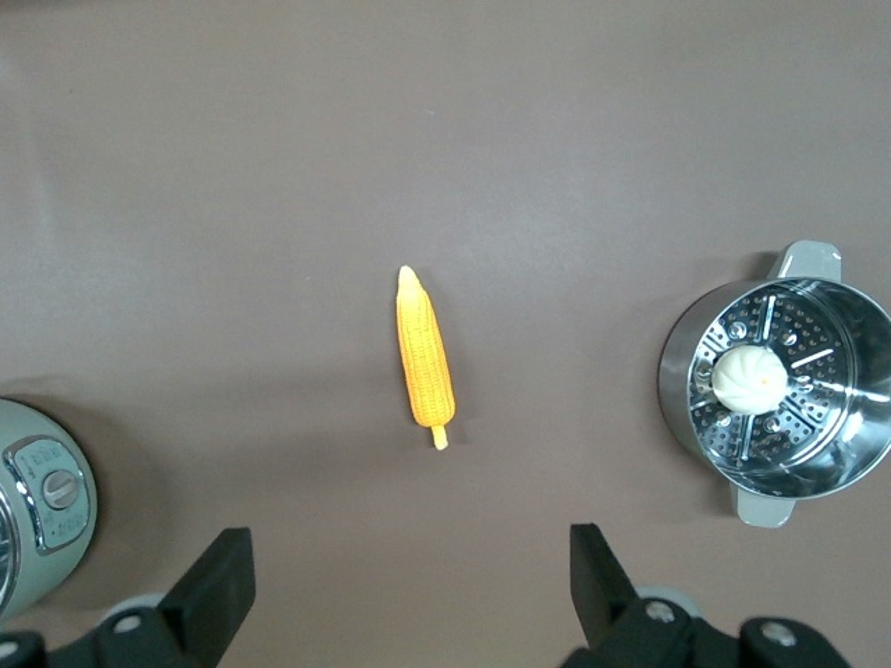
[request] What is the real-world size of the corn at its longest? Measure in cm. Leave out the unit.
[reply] 21.1
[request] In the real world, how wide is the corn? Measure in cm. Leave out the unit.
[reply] 4.5
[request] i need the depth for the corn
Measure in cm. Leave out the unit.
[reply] 58.2
